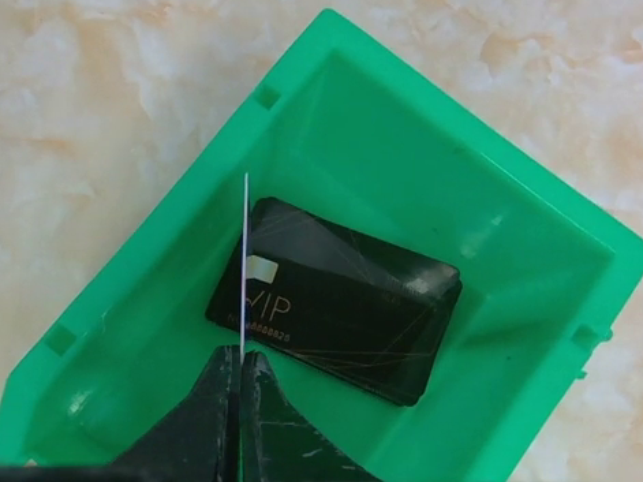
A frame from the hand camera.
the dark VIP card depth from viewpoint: 228 mm
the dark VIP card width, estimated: 54 mm
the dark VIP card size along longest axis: 79 mm
